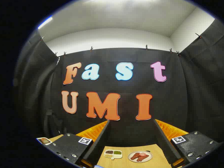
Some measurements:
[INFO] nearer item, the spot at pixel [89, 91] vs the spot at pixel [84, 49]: the spot at pixel [89, 91]
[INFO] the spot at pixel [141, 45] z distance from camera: 163.3 centimeters
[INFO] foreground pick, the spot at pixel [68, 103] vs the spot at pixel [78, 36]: the spot at pixel [68, 103]
